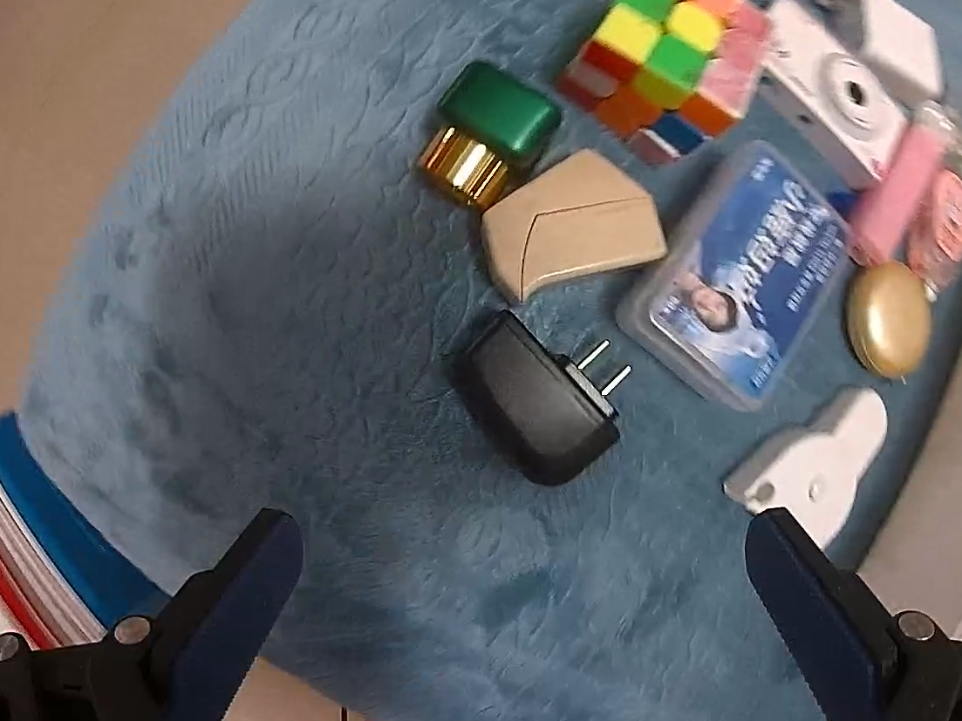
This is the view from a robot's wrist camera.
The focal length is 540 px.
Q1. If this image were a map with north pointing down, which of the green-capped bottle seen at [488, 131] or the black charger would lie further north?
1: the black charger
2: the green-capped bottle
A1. 1

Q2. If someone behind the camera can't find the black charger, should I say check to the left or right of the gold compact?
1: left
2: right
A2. 1

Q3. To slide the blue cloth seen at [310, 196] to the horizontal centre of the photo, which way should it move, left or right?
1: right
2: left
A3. 1

